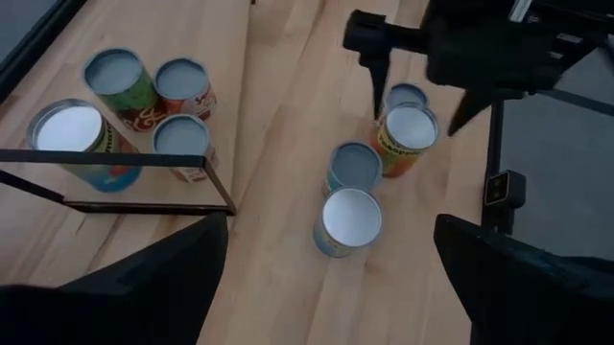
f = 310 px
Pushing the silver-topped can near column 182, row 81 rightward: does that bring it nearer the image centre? yes
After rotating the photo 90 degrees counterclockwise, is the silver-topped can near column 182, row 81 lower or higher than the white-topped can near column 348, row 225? lower
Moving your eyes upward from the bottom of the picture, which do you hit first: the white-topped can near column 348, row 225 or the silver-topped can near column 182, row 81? the white-topped can
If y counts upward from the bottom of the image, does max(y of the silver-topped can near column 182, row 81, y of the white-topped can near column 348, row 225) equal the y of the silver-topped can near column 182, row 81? yes
